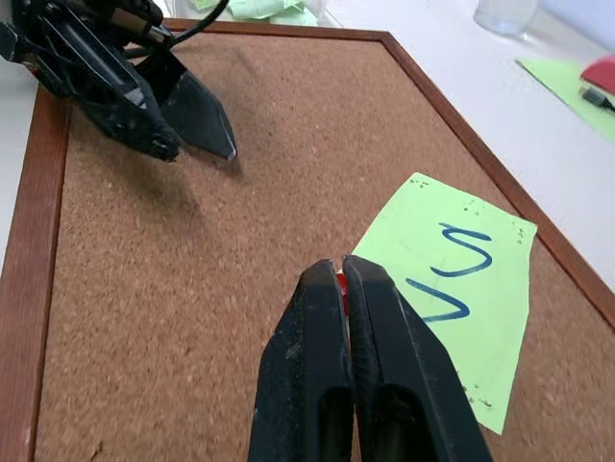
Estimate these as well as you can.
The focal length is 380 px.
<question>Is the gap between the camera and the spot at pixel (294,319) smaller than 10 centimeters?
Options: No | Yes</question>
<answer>Yes</answer>
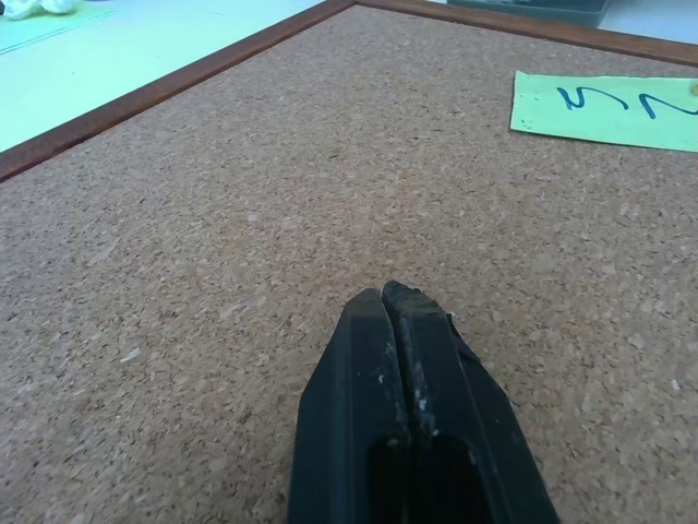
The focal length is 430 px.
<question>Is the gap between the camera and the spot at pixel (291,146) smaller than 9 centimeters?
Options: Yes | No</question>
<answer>No</answer>
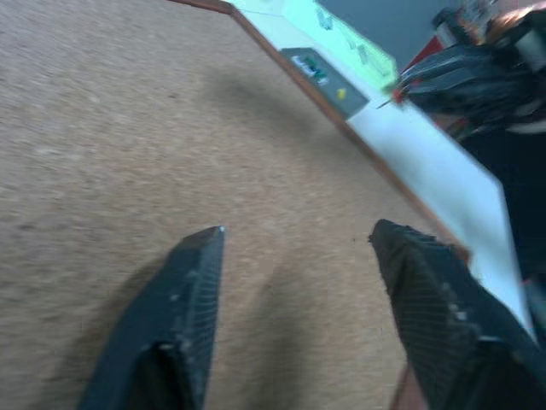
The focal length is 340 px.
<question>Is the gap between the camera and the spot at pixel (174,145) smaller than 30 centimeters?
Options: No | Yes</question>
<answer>Yes</answer>
